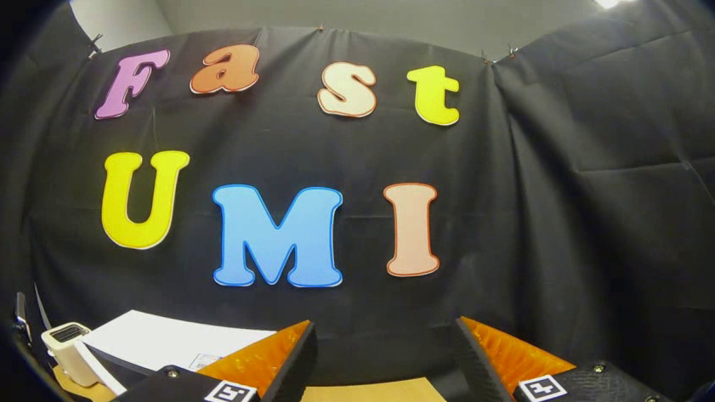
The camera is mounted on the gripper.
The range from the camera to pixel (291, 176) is 0.698 m.
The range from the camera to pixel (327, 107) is 0.744 m.
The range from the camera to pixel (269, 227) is 0.669 m.
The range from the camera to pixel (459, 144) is 0.830 m.
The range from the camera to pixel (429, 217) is 0.773 m.
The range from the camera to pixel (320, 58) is 0.768 m.
